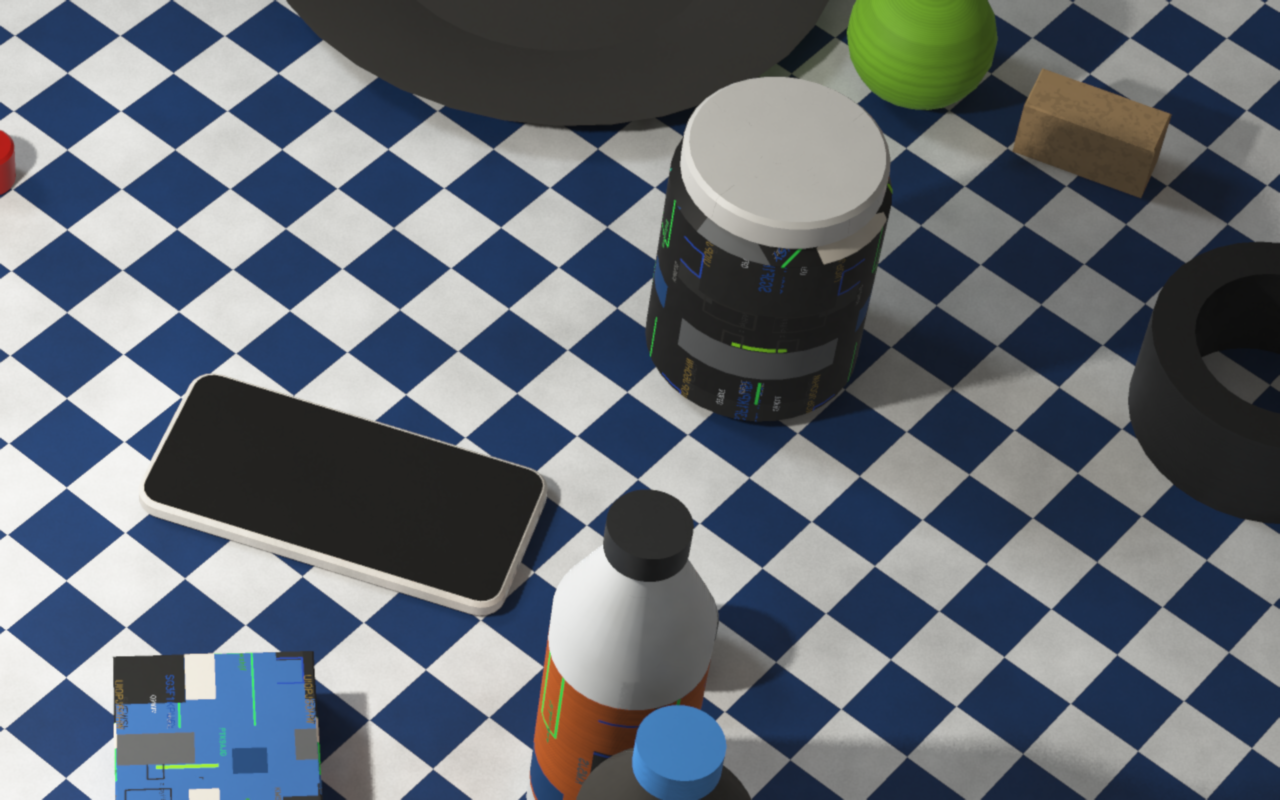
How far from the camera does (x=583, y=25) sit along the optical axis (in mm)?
1633

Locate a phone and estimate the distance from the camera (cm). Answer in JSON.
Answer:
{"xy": [344, 493], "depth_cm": 144.8}

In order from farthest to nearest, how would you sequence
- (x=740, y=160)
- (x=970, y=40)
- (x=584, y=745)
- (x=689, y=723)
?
(x=970, y=40) → (x=740, y=160) → (x=584, y=745) → (x=689, y=723)

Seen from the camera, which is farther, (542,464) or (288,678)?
(542,464)

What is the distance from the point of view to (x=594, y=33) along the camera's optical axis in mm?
1631

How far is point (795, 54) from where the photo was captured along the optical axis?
164.1 cm

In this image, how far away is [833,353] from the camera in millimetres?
1478

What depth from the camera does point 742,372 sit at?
4.832 feet

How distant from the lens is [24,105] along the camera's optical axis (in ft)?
5.17

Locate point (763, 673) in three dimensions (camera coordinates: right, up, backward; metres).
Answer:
(0.048, -0.106, -1.423)

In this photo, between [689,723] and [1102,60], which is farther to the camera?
[1102,60]

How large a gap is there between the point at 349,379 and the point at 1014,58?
0.36 m

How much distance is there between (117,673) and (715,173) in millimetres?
299

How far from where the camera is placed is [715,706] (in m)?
1.41

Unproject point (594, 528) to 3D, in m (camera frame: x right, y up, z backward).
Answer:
(-0.018, -0.051, -1.460)

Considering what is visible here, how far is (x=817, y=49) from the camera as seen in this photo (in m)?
1.64

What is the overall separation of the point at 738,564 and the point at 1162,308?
0.681 feet

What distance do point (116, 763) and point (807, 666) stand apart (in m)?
0.27

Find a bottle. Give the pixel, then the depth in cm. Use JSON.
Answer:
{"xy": [621, 642], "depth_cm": 126.3}
